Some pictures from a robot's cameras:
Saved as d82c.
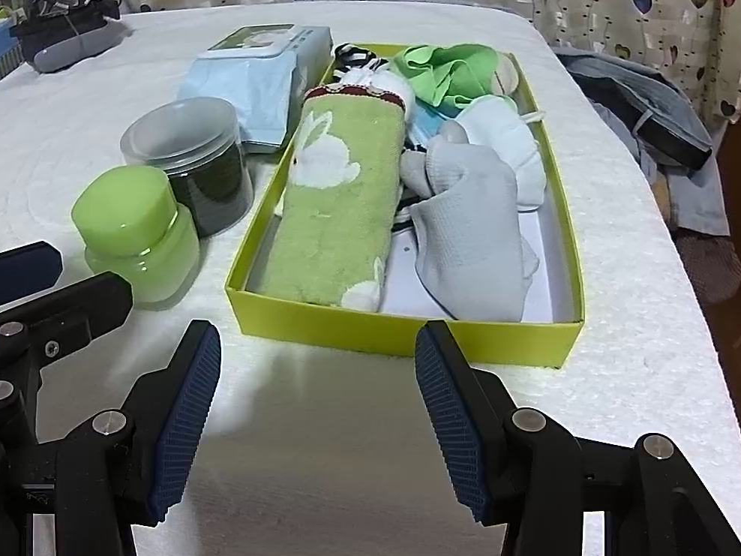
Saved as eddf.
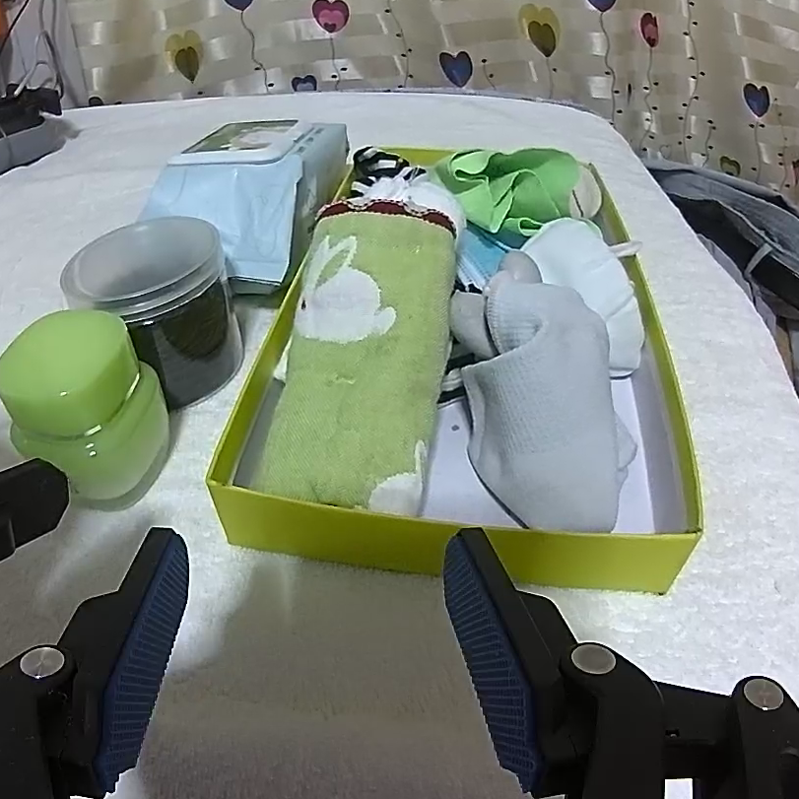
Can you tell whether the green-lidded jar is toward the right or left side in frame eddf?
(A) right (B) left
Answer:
(B)
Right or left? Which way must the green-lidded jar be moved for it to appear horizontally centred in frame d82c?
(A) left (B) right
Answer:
(B)
